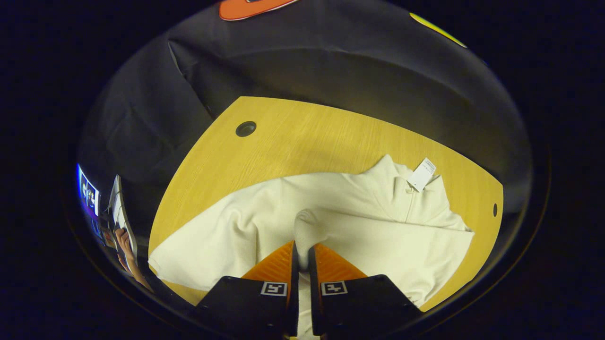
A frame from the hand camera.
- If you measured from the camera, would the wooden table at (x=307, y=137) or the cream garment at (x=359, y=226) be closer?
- Should be the cream garment.
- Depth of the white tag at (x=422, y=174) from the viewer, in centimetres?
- The white tag at (x=422, y=174) sits about 24.8 centimetres away.
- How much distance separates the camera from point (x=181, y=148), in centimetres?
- Somewhere near 54.4 centimetres.
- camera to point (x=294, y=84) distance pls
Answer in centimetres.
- The camera is 33.5 centimetres from point (x=294, y=84).
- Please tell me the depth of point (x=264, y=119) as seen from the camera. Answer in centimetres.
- The depth is 36.7 centimetres.
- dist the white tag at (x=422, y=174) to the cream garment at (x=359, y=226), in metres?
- Roughly 0.192 metres in a straight line.
